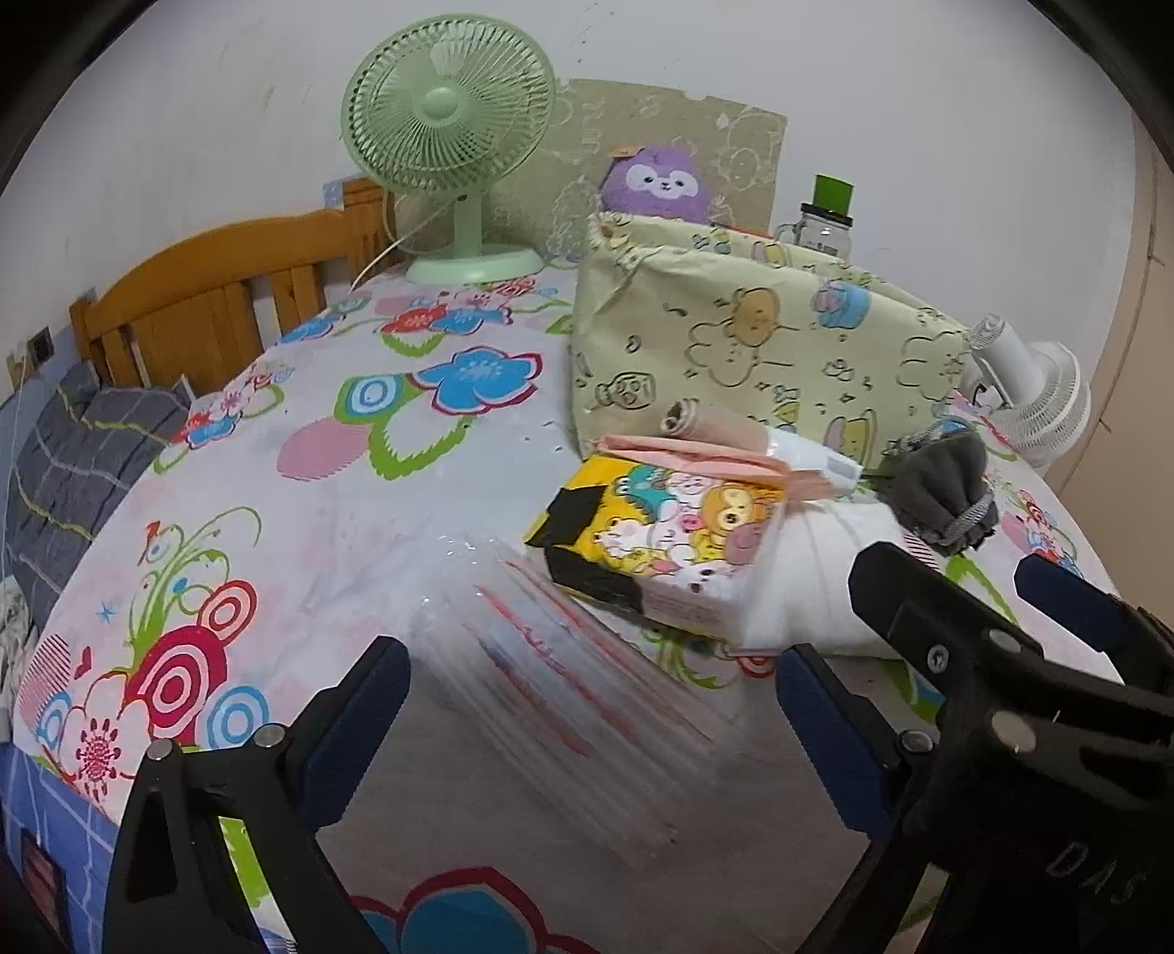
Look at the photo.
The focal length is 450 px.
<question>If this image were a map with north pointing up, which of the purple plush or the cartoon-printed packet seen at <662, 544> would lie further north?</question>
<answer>the purple plush</answer>
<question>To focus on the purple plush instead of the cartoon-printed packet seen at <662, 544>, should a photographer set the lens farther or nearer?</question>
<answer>farther</answer>
